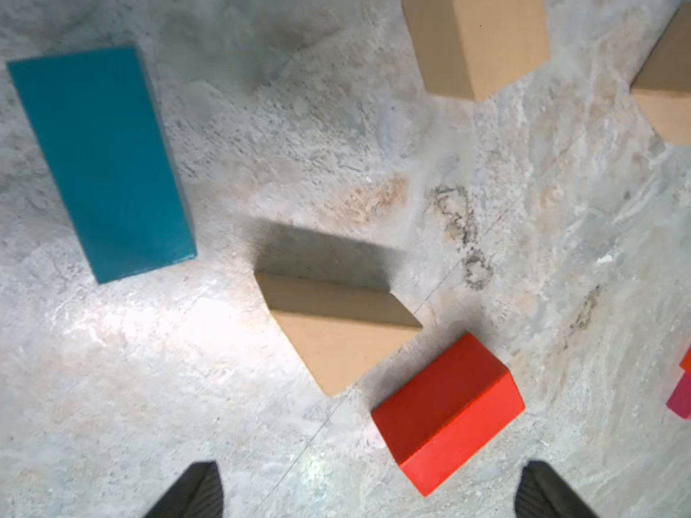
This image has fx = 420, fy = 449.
I want to know how far the teal block near (x=84, y=94) is from the red block near (x=458, y=403).
=> approximately 0.159 meters
how long the red block near (x=458, y=403) in real life
=> approximately 0.057 meters
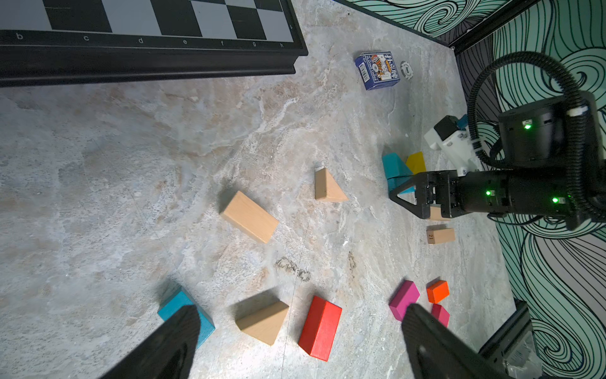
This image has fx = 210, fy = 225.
I want to know how far the red block near (x=320, y=325) is from the pink cube near (x=407, y=296).
=> approximately 0.181 meters
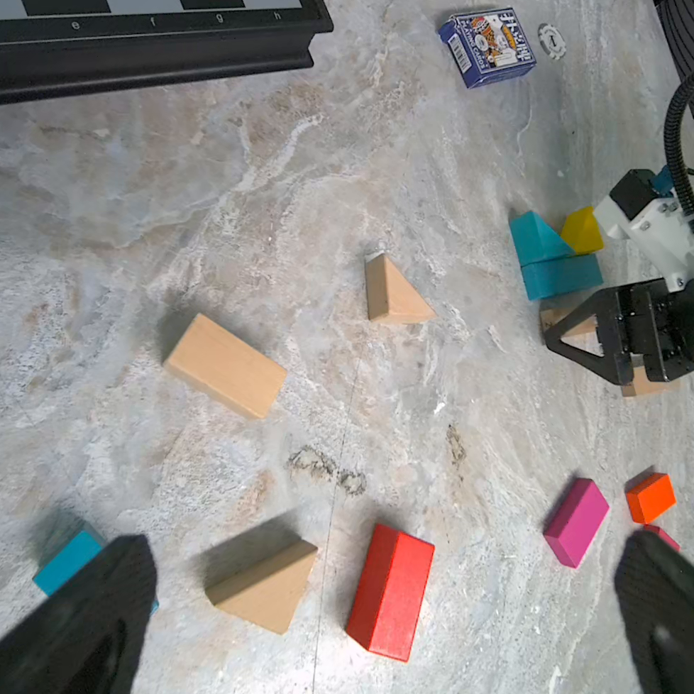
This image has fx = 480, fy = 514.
I want to know how far the red block near (x=383, y=621) is from the pink cube near (x=577, y=521).
=> approximately 0.183 meters
